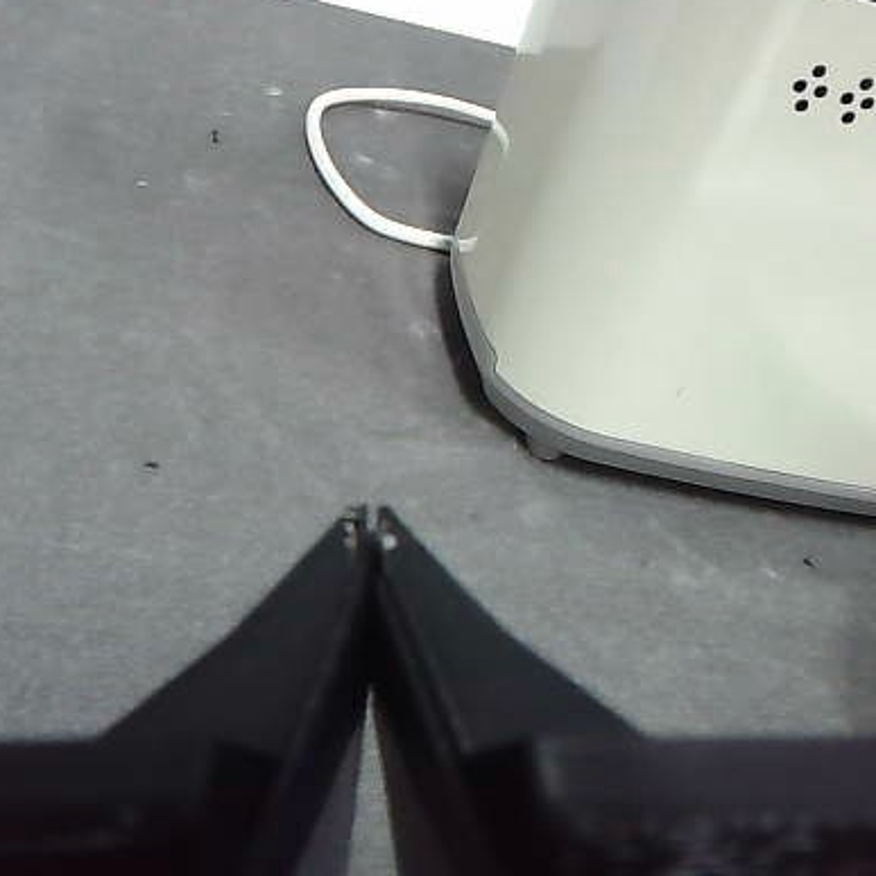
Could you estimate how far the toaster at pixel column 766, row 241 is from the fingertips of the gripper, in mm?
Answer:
203 millimeters
